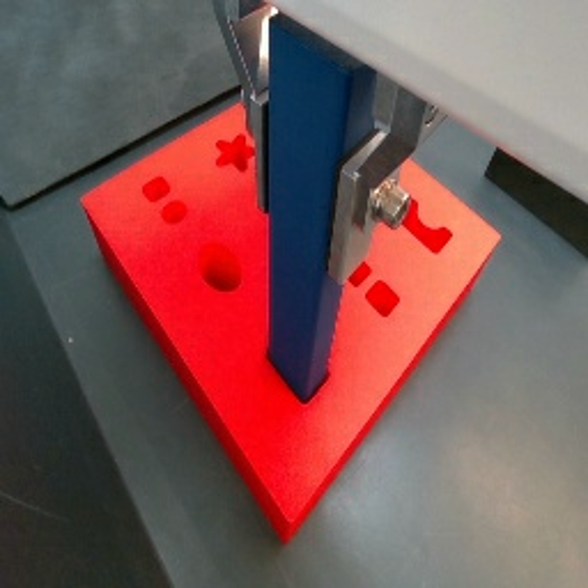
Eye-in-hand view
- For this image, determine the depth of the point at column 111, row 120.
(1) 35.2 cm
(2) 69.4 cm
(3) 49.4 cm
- 1
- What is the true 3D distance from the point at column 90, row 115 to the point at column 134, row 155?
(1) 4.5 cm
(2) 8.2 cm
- 1
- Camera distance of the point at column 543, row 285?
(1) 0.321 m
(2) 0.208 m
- 1
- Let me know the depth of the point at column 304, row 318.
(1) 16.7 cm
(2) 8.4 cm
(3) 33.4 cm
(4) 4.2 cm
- 1
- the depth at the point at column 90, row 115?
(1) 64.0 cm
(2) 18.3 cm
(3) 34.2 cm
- 3
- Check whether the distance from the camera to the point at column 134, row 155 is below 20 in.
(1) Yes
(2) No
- 1
